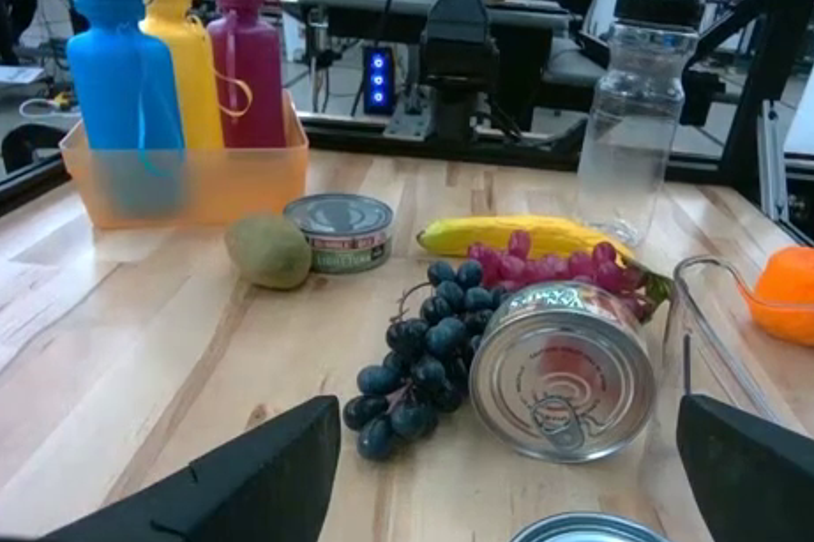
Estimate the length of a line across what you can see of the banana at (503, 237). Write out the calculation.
Real span ≈ 15.3 cm
Edges: (417, 237), (610, 237)
Apparent span = 610 − 417 = 193 px
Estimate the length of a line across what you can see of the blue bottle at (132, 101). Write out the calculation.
Real span ≈ 6.9 cm
Edges: (81, 112), (176, 93)
Apparent span = √((176 − 81)² + (112 − 93)²) = 97 px
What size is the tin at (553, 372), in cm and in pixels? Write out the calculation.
Real span ≈ 8.3 cm
Edges: (470, 372), (654, 372)
Apparent span = 654 − 470 = 184 px
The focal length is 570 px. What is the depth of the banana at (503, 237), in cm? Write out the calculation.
Distance = focal length × real span / apparent span = 570 × 15.3 / 193 = 45.2 cm
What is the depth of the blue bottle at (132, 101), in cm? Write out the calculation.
Distance = focal length × real span / apparent span = 570 × 6.9 / 97 = 40.5 cm
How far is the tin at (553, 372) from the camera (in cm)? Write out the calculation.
Distance = focal length × real span / apparent span = 570 × 8.3 / 184 = 25.7 cm
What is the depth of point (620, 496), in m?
0.269
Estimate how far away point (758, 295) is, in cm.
42.2
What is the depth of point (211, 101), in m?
0.472
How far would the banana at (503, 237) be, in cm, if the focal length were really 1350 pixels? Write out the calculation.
Distance = focal length × real span / apparent span = 1350 × 15.3 / 193 = 107.0 cm
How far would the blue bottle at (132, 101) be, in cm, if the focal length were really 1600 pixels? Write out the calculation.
Distance = focal length × real span / apparent span = 1600 × 6.9 / 97 = 113.8 cm
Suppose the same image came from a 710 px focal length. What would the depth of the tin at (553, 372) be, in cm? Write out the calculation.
Distance = focal length × real span / apparent span = 710 × 8.3 / 184 = 32.0 cm
